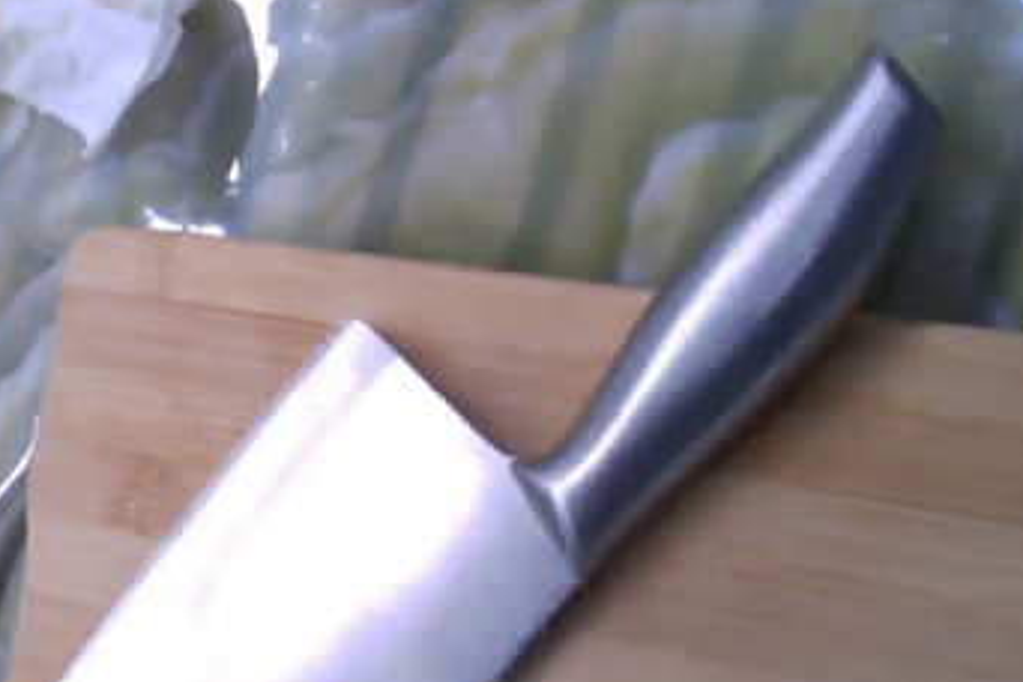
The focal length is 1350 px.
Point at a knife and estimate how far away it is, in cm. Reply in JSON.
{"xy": [372, 560], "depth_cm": 30.9}
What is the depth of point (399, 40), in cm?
34.4
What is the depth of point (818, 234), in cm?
27.1
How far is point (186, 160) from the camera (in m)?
0.364
